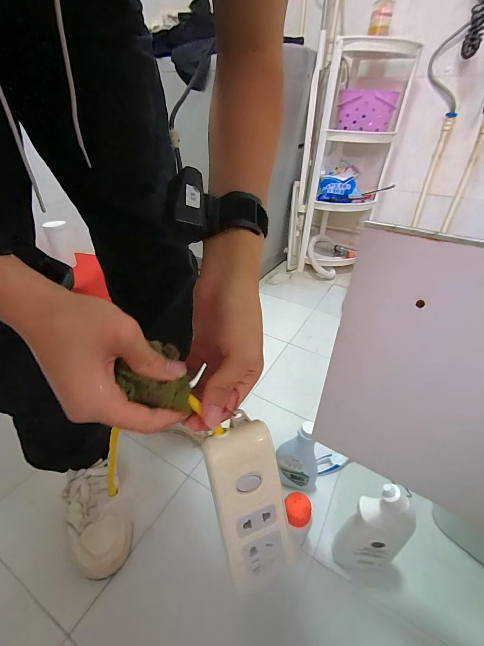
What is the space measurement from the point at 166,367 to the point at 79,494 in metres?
0.507

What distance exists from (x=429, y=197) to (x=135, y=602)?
1.906 metres

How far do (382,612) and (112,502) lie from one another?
0.534m

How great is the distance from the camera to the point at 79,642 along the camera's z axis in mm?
478

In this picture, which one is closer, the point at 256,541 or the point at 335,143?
the point at 256,541

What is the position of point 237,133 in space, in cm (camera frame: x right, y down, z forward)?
(-0.4, -18.5, 29.1)

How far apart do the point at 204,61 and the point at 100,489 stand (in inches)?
56.22

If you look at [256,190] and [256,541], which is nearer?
[256,541]

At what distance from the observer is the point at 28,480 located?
2.126ft

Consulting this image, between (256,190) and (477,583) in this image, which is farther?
(477,583)

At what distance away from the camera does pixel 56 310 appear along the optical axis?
0.194 metres

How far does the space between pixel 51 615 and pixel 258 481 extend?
0.554 m

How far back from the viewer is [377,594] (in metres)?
0.553

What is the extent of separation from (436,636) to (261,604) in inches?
11.91

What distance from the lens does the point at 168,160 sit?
50.2 cm

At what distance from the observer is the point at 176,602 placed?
1.735ft

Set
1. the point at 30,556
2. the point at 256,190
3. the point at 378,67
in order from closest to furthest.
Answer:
the point at 256,190, the point at 30,556, the point at 378,67

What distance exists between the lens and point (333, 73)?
1278mm

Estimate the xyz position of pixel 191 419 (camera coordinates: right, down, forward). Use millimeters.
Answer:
(-40, 77, 239)

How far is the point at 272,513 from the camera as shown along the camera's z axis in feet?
0.806

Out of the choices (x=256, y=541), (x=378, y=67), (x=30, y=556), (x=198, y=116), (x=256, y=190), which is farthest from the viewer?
(x=378, y=67)

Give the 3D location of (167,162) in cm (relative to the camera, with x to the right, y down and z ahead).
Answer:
(-12.5, -26.9, 50.0)

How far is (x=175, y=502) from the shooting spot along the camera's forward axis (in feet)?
2.114
